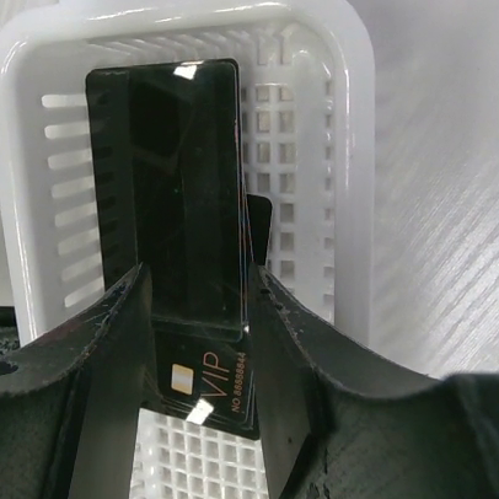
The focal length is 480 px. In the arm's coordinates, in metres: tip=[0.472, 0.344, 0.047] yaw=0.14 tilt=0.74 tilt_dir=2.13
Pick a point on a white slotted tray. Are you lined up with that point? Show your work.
White slotted tray: at (298, 41)
Going straight down, the gripper lands at: (210, 266)
Offset right in the picture ≈ 0.025 m
Offset up in the picture ≈ 0.070 m
Picture right, in the arm's axes = (cos(yaw), sin(yaw)) = (cos(0.14), sin(0.14)) = (0.990, 0.140)
Picture up, in the arm's axes = (-sin(yaw), cos(yaw)) = (-0.140, 0.990)
Move = offset right × picture right + offset up × picture up = 0.025 × (0.990, 0.140) + 0.070 × (-0.140, 0.990) = (0.015, 0.073) m
Goal = tip + move = (0.472, 0.344) + (0.015, 0.073) = (0.487, 0.417) m
Distance to move = √(0.015² + 0.073²) = 0.075 m
Lined up (within 0.02 m)? 0.075 ≥ 0.02, so no
